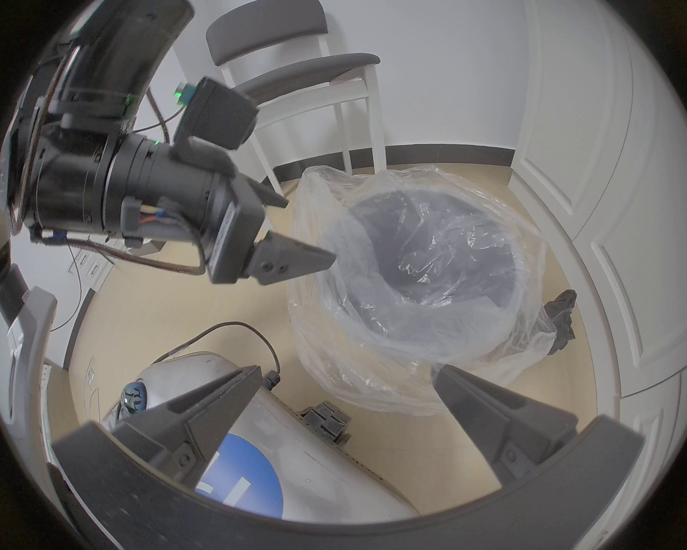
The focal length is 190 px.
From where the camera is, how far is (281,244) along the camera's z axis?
0.351ft

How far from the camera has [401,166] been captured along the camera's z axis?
781 mm

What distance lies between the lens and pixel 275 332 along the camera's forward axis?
423mm

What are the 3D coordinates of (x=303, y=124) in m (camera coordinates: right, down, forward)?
(-0.179, -0.650, 0.661)

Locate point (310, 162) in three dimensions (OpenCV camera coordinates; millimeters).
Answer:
(-167, -541, 803)

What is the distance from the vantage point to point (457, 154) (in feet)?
2.220

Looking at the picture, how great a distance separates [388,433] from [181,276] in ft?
3.000

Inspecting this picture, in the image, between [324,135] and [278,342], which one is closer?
[278,342]

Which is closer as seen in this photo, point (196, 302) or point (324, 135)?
point (196, 302)

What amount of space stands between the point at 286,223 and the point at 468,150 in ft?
2.833

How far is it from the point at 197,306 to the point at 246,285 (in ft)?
0.692

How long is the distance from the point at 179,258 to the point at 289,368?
0.841 m

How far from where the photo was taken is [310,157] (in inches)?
30.94

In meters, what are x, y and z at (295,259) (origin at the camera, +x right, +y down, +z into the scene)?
(-0.031, -0.010, 0.116)

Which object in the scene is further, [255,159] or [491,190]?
[255,159]

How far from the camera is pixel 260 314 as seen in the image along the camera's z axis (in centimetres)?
46.1

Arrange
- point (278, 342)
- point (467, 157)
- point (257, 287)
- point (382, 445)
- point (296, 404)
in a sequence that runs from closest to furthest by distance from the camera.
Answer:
point (382, 445) → point (296, 404) → point (278, 342) → point (257, 287) → point (467, 157)

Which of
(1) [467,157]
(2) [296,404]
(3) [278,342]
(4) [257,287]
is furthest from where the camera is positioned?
(1) [467,157]

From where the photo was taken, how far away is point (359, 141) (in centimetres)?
71.1

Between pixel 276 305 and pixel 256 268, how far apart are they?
39.5 centimetres

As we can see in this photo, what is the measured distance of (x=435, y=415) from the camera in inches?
10.52

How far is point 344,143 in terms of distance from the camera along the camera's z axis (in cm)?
66.4

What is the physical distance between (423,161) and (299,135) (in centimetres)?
57.5
